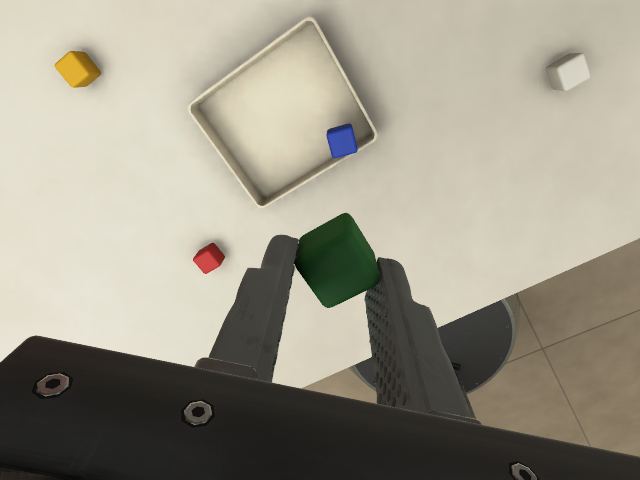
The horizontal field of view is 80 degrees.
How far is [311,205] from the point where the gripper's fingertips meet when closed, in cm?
27.0

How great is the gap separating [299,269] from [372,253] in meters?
0.031

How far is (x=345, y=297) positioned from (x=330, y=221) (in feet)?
0.098

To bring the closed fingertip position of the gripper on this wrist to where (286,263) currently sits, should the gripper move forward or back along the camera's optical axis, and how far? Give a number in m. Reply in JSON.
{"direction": "back", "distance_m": 0.025}

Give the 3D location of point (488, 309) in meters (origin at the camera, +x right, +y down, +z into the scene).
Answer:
(0.459, 0.189, 1.037)

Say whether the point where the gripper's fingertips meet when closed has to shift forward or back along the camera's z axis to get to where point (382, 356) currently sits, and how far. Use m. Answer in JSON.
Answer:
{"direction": "back", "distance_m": 0.041}

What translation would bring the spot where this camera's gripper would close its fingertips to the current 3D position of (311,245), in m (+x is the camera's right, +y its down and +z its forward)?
(-0.008, -0.009, -0.016)

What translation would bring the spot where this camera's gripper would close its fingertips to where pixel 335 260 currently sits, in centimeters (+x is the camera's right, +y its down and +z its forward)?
(0.0, -0.4, -2.1)

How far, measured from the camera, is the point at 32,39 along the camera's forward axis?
0.358 metres

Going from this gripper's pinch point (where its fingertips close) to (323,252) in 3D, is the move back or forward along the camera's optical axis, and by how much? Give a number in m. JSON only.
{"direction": "back", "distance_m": 0.022}

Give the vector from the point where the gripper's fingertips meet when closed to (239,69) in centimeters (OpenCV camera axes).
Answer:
(-7.6, -16.2, 18.3)

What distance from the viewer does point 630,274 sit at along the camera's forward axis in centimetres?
125.9

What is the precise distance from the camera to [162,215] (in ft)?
1.407

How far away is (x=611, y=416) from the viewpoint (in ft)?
5.009

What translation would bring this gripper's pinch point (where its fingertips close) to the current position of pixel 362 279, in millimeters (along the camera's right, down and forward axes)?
(10, 2, -18)

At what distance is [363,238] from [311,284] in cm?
2.7

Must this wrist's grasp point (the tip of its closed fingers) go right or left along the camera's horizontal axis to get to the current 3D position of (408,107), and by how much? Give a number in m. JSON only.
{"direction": "right", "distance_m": 0.081}

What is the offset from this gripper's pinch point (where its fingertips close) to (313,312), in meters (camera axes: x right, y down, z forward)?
(-0.013, 0.079, 0.324)

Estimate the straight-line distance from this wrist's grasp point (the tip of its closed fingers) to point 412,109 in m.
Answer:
0.273

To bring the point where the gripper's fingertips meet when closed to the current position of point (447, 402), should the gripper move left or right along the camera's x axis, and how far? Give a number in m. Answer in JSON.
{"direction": "right", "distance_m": 0.024}
